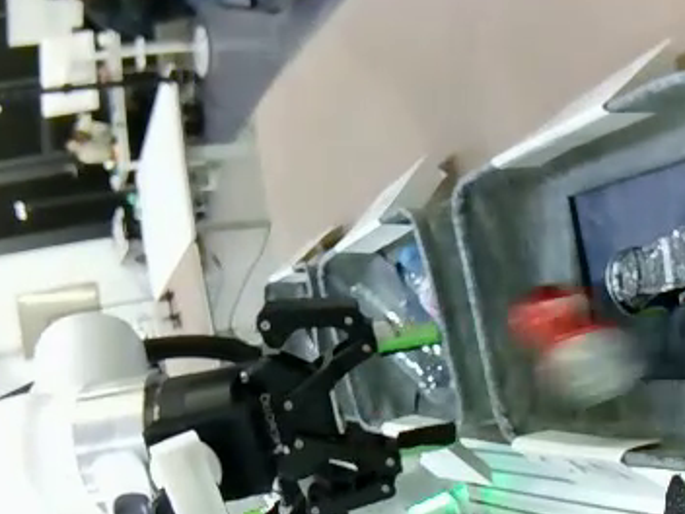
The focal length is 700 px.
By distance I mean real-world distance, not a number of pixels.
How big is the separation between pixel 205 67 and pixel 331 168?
4085mm

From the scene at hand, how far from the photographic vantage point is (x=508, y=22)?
63.4cm

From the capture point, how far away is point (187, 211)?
88.33 inches

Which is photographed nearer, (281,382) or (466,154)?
(281,382)

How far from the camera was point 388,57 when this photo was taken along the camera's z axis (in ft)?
2.845

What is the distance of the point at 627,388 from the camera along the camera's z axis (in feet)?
1.712

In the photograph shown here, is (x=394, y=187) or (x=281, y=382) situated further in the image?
(x=394, y=187)

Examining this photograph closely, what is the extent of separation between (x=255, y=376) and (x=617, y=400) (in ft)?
1.005

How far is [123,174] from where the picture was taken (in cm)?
500.5

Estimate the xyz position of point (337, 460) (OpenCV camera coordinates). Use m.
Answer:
(-0.004, 0.121, 0.413)

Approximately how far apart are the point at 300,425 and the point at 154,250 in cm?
254.5

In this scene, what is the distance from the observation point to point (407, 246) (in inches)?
32.94

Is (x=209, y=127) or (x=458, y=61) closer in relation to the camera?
(x=458, y=61)

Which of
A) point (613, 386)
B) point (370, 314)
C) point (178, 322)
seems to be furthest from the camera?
point (178, 322)

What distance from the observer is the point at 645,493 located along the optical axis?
0.715 metres

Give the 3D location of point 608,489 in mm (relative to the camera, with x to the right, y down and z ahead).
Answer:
(315, 276, 771)

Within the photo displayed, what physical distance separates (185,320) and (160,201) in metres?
0.459

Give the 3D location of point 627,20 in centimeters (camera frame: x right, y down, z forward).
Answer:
(21.2, -18.9, 49.6)

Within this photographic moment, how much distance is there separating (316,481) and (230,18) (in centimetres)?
433.9

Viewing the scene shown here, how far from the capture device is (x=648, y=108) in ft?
1.286

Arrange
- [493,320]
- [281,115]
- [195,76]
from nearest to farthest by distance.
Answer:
[493,320]
[281,115]
[195,76]

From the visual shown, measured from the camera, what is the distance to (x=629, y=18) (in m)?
0.494

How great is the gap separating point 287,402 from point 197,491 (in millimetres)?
76
